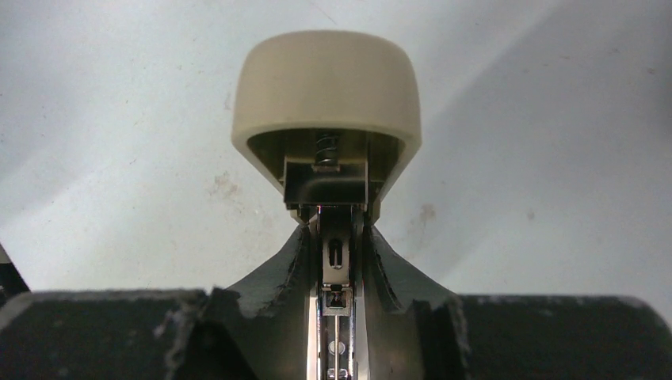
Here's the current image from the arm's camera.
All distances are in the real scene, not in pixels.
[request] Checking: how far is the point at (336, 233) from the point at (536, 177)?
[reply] 18.4 centimeters.
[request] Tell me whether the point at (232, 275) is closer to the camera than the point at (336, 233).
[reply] No.
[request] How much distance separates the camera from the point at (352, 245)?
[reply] 12.0 centimeters.
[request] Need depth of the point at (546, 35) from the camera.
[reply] 24.7 centimeters.
